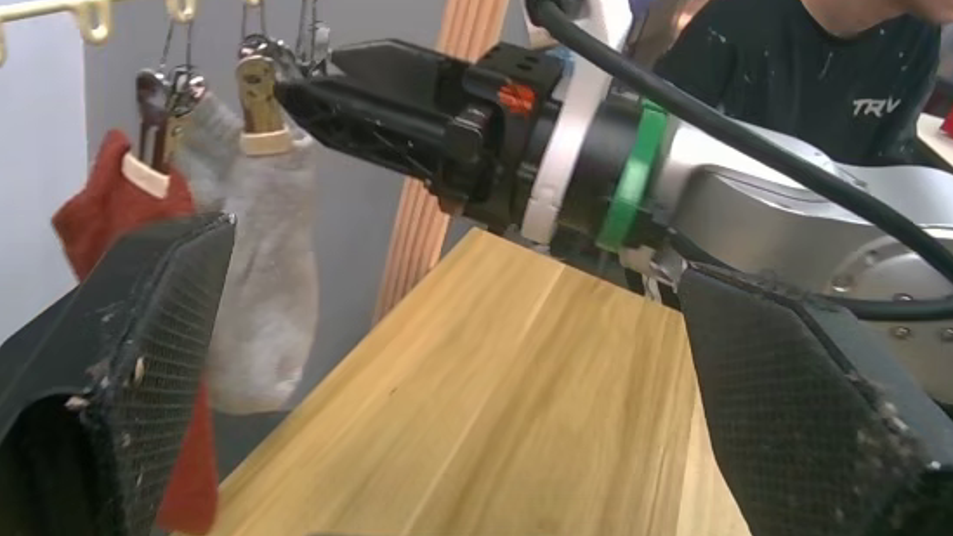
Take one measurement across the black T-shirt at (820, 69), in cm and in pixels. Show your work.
Physical size ≈ 33.4 cm
Edge pixels: (690, 22), (922, 106)
Size in pixels = sqrt((922 - 690)^2 + (106 - 22)^2) = 247 px
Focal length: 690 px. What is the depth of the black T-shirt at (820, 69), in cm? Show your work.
Distance = focal length * physical size / size in pixels = 690 * 33.4 / 247 = 93.3 cm
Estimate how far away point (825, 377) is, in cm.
7.2
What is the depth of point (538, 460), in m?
0.461
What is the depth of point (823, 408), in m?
0.072
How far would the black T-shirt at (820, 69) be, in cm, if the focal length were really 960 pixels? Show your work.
Distance = focal length * physical size / size in pixels = 960 * 33.4 / 247 = 129.8 cm
